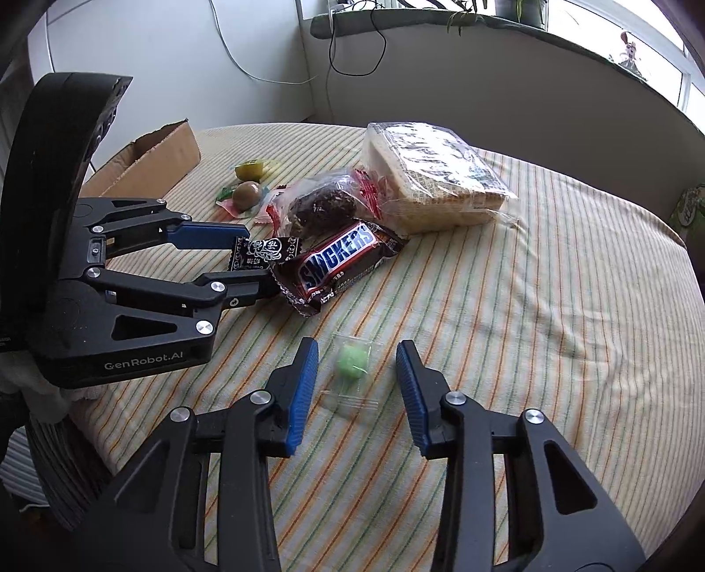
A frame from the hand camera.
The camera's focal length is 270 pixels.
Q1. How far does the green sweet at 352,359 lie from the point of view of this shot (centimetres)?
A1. Close to 12.7 cm.

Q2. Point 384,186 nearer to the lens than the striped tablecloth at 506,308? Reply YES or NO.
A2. NO.

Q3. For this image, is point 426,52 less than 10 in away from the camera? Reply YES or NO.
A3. NO.

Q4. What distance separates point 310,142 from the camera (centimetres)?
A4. Roughly 28.5 cm.

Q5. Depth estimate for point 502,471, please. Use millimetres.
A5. Roughly 85 mm from the viewpoint.

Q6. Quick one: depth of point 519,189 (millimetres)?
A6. I'd estimate 204 mm.

